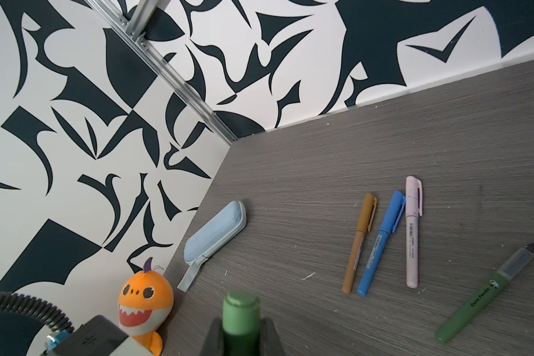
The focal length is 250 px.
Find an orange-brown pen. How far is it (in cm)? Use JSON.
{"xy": [370, 200], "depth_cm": 36.2}
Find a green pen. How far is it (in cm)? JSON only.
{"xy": [500, 280], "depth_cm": 22.9}
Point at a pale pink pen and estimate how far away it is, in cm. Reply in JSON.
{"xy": [412, 206], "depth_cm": 31.7}
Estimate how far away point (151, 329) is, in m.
0.517
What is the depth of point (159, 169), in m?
0.738
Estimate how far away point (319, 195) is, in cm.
45.4
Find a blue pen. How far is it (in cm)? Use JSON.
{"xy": [393, 216], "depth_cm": 32.9}
